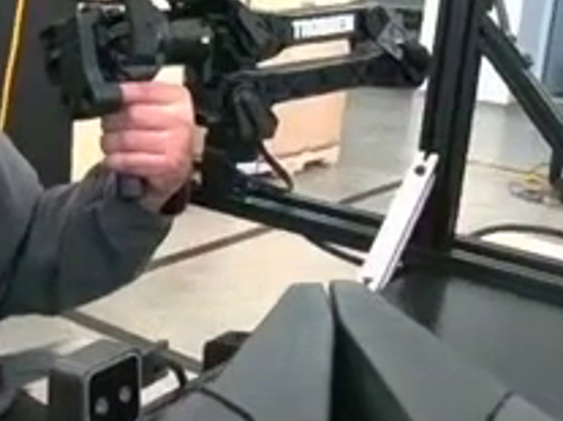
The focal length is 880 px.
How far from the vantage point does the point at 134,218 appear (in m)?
0.733

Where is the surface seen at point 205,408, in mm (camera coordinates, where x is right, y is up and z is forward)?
(-6, -16, 71)

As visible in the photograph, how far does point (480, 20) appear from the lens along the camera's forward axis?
2.337ft

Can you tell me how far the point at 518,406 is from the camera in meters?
0.074

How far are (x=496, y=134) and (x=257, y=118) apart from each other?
298.7 centimetres

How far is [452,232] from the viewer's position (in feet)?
2.535

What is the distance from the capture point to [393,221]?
72.9 centimetres

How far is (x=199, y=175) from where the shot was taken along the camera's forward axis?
88.3cm

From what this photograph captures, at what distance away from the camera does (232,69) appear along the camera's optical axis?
0.852 m

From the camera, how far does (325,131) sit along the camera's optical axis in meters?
3.778

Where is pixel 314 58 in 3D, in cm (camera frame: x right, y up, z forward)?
(3.2, 15.6, 89.7)

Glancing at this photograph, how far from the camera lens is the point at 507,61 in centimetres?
70.7

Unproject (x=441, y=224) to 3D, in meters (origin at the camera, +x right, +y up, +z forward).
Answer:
(0.136, -0.011, 0.768)
